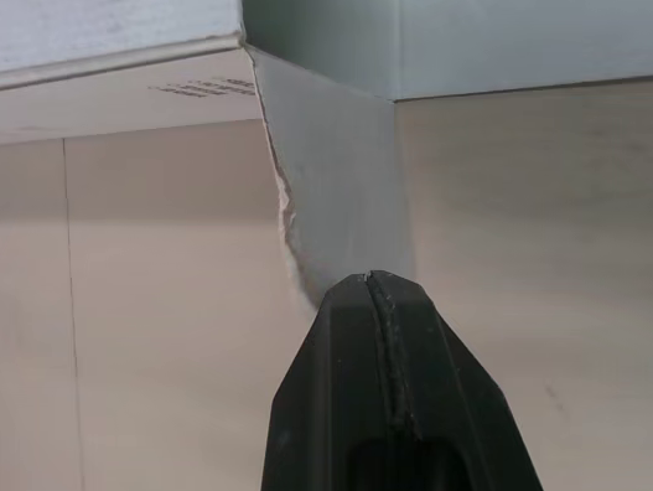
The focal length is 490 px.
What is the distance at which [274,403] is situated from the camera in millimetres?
66

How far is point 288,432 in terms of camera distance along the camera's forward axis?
60 mm

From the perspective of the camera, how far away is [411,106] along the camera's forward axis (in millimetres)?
166

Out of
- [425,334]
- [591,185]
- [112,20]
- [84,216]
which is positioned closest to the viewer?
[425,334]

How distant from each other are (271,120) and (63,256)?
0.763 feet

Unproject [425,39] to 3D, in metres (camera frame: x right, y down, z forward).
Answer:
(0.033, -0.068, 0.161)

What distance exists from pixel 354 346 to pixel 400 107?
119 millimetres

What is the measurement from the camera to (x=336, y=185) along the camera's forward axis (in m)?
0.11

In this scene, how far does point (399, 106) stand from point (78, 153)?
173 mm

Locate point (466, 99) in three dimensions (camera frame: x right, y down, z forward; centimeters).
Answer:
(4.6, -4.8, 16.1)

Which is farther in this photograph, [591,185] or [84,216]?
[84,216]

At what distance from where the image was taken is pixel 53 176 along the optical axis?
0.881ft

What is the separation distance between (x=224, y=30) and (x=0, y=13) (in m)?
0.06

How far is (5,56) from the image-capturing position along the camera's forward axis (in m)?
0.11

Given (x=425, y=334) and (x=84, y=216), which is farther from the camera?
(x=84, y=216)

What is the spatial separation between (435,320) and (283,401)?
25mm

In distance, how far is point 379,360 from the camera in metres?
0.07

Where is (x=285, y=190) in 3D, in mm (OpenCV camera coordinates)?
(-7, -10, 90)

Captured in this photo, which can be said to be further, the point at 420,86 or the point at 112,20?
the point at 420,86

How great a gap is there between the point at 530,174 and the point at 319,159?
0.09m

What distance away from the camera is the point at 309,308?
3.50 inches

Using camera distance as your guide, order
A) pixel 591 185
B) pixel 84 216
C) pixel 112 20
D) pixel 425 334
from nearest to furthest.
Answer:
pixel 425 334 → pixel 112 20 → pixel 591 185 → pixel 84 216

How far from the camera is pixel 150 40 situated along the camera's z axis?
0.09m
